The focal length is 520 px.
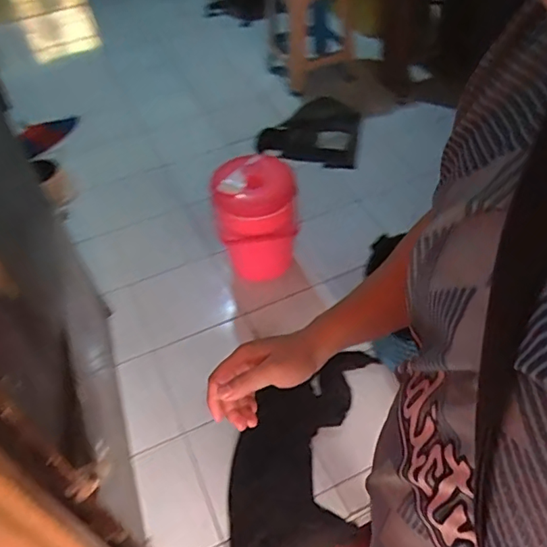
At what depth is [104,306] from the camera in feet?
5.493

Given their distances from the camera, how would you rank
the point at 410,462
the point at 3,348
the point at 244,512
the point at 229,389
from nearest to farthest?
1. the point at 410,462
2. the point at 229,389
3. the point at 3,348
4. the point at 244,512

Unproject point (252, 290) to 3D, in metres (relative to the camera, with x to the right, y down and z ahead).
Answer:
(-0.066, 0.055, 1.659)

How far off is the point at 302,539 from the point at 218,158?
2084 millimetres

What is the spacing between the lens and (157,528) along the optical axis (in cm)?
126.5

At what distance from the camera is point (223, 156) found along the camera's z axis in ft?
9.402

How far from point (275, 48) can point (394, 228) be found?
3.414 ft

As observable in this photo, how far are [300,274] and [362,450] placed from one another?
626mm

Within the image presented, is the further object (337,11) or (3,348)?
(337,11)

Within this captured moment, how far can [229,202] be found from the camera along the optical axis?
56.95 inches

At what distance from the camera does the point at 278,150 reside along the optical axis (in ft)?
7.031

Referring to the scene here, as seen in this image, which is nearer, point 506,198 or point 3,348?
point 506,198

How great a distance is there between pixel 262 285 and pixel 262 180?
34.9cm

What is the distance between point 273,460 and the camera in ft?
4.221

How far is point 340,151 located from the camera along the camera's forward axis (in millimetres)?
2194

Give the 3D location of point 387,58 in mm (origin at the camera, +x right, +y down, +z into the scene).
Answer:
(525, -987, 2365)

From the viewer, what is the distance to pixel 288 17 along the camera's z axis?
2325mm

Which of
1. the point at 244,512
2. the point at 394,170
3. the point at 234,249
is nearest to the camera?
the point at 244,512

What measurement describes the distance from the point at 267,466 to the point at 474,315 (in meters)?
1.137

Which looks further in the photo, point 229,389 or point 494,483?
point 229,389

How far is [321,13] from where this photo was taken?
8.077ft

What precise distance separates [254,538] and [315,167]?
1.420m

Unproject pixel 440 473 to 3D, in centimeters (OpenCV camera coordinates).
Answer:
(9.2, 11.0, 28.4)
